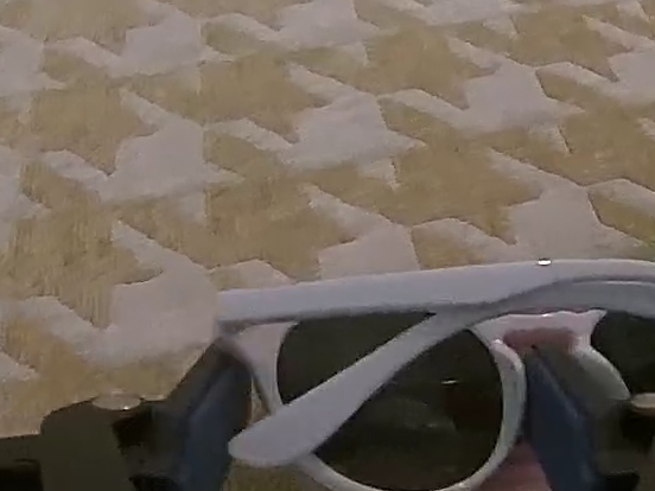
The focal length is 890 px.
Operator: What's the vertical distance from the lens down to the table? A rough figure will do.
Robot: It's 16 cm up.
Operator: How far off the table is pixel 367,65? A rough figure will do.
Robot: It's 0 cm up.
